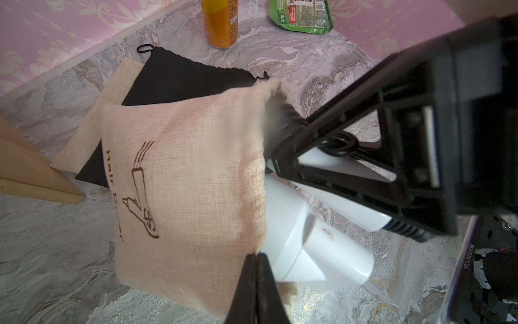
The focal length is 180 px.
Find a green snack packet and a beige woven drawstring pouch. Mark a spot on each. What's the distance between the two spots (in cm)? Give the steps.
Green snack packet: pixel (301, 15), depth ≈ 42.2 cm
Beige woven drawstring pouch: pixel (190, 182), depth ≈ 11.5 cm
Gap in the image plane ≈ 35.7 cm
Depth gap = 42.2 − 11.5 = 30.7 cm
Straight-line distance = √(gap in the image plane² + depth gap²) = √(35.7² + 30.7²) = 47.1 cm
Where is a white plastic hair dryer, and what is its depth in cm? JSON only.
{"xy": [297, 243], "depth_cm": 9.7}
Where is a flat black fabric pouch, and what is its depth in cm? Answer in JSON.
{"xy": [179, 81], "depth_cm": 32.3}
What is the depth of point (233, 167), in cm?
10.3
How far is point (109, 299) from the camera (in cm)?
23.1
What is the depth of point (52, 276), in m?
0.231
